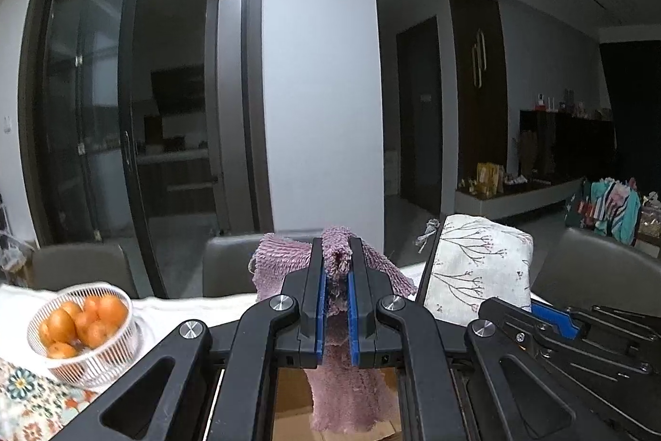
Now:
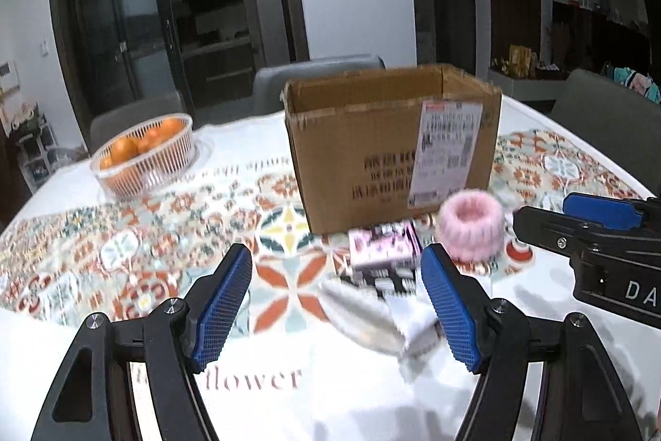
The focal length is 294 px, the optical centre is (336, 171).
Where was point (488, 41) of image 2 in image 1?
[455, 161]
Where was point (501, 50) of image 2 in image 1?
[469, 170]
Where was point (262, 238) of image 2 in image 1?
out of view
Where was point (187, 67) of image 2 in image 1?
[149, 170]
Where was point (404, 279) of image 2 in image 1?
out of view
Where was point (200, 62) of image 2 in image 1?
[162, 168]
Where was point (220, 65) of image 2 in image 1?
[182, 174]
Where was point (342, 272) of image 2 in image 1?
out of view
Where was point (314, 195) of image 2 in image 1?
out of view
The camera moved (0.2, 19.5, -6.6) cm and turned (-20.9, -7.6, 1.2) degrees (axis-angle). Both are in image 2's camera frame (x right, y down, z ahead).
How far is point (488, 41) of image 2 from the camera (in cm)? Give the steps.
Match in image 1: (455, 161)
Lens distortion: too large to triangulate
Depth ~ 227.0 cm
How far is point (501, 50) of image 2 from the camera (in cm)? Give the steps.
Match in image 1: (469, 170)
Lens distortion: too large to triangulate
Depth ~ 227.0 cm
